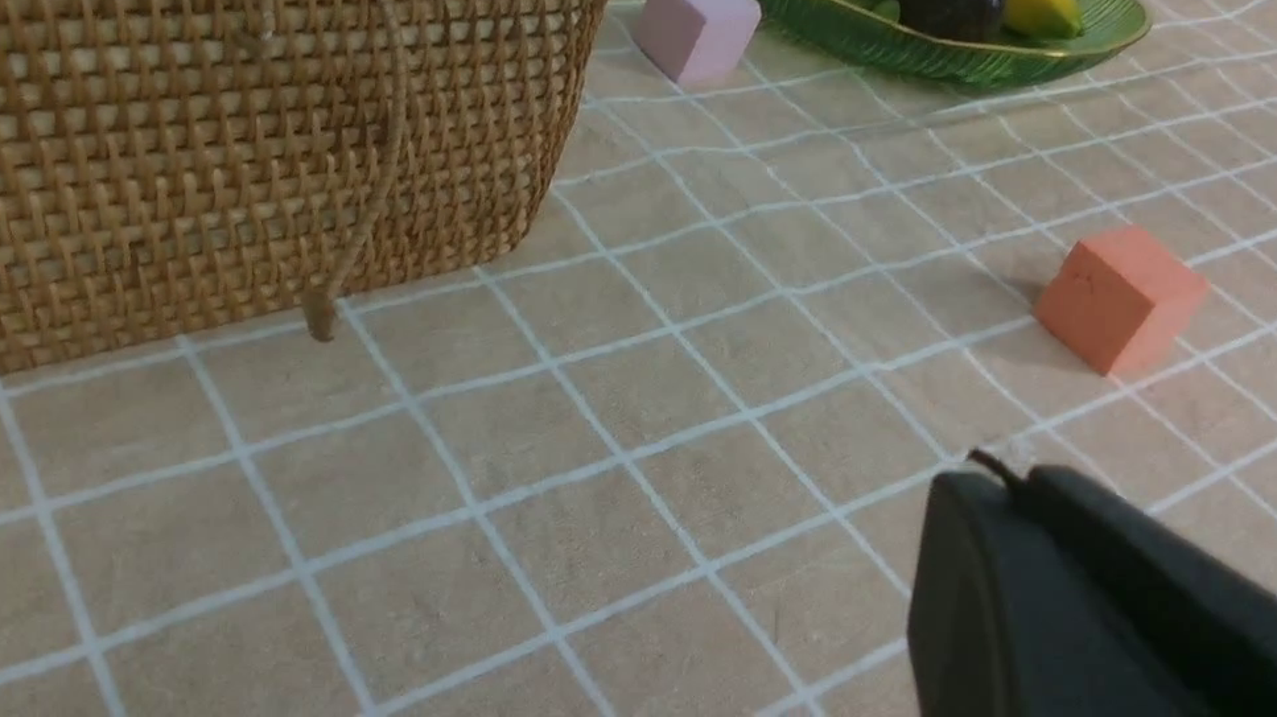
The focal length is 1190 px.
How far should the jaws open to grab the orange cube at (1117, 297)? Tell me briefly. The width across the orange cube at (1117, 297) works out to 4.7 centimetres.
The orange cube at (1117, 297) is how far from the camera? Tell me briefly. The orange cube at (1117, 297) lies at roughly 40.5 centimetres from the camera.
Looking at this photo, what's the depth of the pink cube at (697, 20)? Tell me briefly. The distance from the camera to the pink cube at (697, 20) is 49.1 centimetres.
